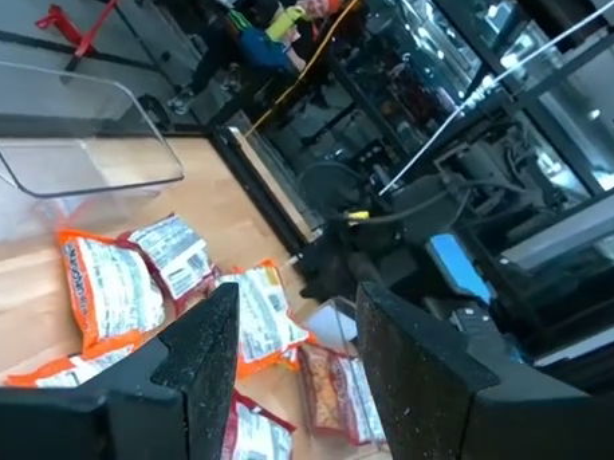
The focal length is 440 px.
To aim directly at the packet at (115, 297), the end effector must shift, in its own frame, down.
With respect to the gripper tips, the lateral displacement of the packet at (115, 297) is 149 mm to the left.
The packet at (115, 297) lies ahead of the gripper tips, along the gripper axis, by 278 mm.
